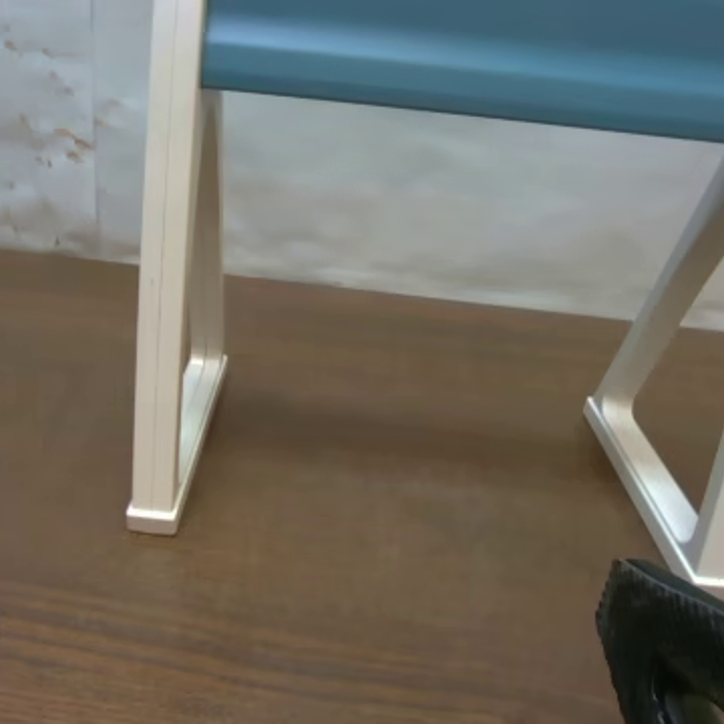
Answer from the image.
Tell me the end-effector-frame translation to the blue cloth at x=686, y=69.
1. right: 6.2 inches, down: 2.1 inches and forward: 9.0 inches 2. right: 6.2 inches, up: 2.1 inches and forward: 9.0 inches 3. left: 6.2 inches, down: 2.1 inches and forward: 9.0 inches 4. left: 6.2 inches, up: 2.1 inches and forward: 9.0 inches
2.
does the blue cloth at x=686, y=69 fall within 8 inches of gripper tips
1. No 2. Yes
1.
